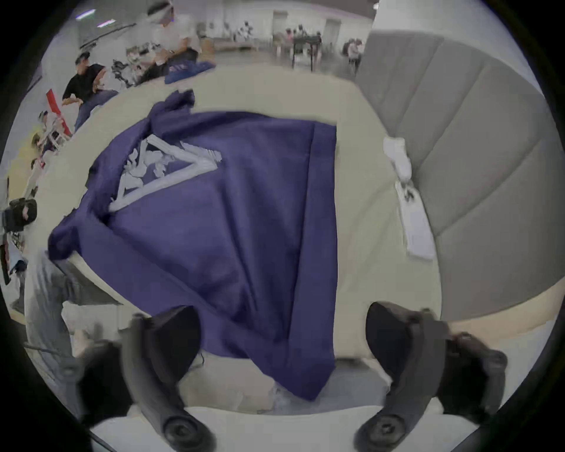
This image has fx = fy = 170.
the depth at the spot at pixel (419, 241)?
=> Roughly 227 mm.
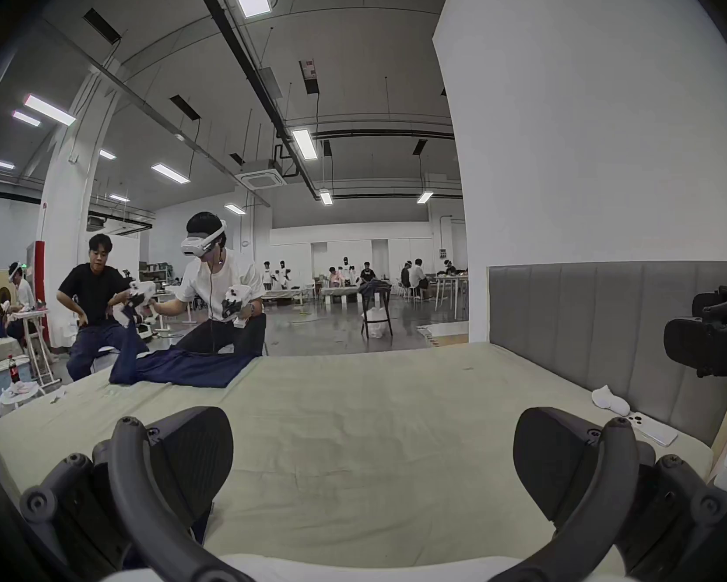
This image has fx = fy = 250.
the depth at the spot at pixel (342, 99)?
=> Roughly 4903 mm.
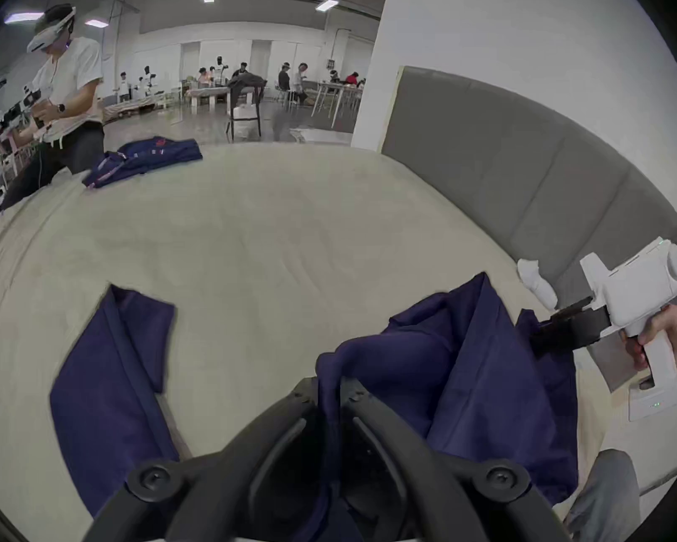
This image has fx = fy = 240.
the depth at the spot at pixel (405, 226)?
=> Roughly 475 mm.
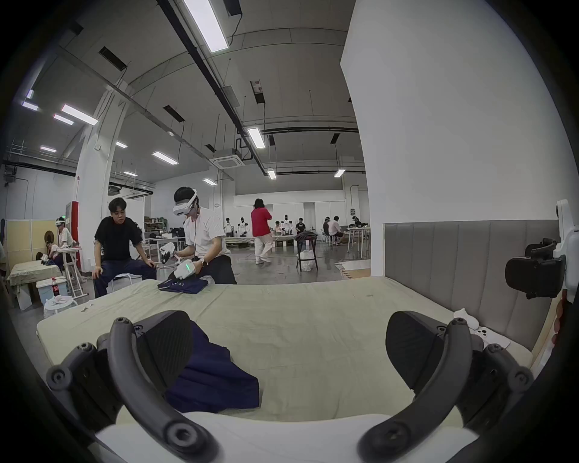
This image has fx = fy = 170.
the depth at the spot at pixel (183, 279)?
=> Roughly 1076 mm.
